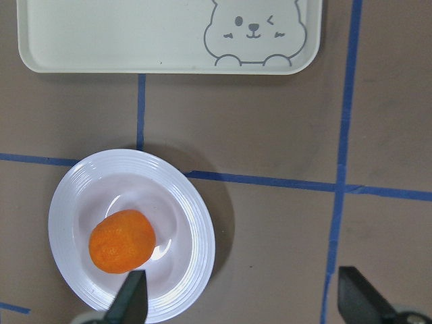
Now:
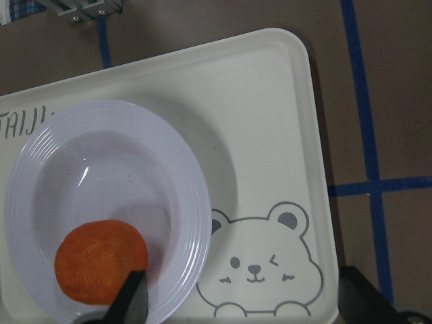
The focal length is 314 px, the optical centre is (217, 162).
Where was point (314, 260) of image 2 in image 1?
[302, 21]
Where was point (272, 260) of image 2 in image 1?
[269, 20]
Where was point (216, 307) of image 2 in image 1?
[217, 58]
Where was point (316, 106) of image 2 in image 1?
out of view
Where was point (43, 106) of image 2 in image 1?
out of view
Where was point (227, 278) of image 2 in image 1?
[230, 34]
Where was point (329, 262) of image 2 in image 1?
[314, 23]
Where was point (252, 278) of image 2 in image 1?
[250, 34]
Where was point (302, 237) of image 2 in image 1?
[296, 2]
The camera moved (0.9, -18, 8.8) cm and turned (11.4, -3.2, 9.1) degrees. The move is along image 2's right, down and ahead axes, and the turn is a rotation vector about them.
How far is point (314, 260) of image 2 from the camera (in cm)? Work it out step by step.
Match in image 1: (302, 21)
Lens distortion: small
Without the rotation = (302, 21) rotated by (-11.4, 3.2, -9.1) degrees = (297, 77)
Parallax in y = 77 - 260 = -183 px
Pixels from centre = 77 - 162 = -85 px
Depth = (focal length * move down - pixels from centre * move ahead) / parallax = (314 * (-18) - (-85) * 8.8) / (-183) = (-5652 - (-748)) / (-183) = -4904 / (-183) = 26.8 cm
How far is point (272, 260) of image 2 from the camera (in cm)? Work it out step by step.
Match in image 1: (269, 20)
Lens distortion: small
Without the rotation = (269, 20) rotated by (-11.4, 3.2, -9.1) degrees = (266, 82)
Parallax in y = 82 - 260 = -178 px
Pixels from centre = 82 - 162 = -80 px
Depth = (focal length * move down - pixels from centre * move ahead) / parallax = (314 * (-18) - (-80) * 8.8) / (-178) = (-5652 - (-704)) / (-178) = -4948 / (-178) = 27.8 cm
